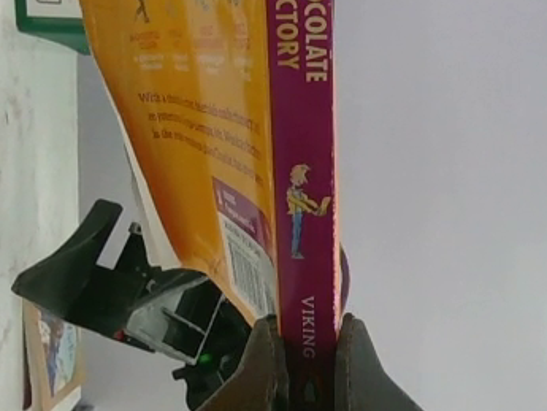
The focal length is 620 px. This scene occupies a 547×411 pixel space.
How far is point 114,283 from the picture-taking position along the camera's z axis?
1.609 feet

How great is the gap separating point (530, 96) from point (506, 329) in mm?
391

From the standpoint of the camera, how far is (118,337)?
1.542 feet

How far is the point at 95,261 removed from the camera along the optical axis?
49.4 cm

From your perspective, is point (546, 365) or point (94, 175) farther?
point (546, 365)

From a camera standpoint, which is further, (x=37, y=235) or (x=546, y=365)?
(x=546, y=365)

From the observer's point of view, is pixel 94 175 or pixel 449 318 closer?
pixel 94 175

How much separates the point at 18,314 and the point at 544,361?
831 millimetres

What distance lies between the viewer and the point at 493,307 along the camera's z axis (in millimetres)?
1010

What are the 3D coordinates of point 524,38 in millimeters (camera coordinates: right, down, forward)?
(410, -272, 1001)

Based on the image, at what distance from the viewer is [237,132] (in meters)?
0.141

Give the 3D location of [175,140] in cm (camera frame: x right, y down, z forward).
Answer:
(-2.7, -1.8, 17.9)

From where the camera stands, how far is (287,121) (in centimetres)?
11.0

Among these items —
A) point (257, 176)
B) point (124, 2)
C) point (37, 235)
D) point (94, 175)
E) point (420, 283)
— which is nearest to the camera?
point (257, 176)

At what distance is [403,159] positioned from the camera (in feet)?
3.261

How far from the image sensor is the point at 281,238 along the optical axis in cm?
11.5

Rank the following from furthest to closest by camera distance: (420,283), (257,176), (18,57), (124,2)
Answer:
1. (420,283)
2. (18,57)
3. (124,2)
4. (257,176)

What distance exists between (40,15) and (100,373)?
0.558 m

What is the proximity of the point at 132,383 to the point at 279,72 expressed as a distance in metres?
0.948

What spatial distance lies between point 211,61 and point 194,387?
0.457 m

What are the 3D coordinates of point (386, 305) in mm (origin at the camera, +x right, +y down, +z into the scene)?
(185, 163, 997)

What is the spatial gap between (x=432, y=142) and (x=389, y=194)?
110 millimetres

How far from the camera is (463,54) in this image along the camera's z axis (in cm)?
99.6
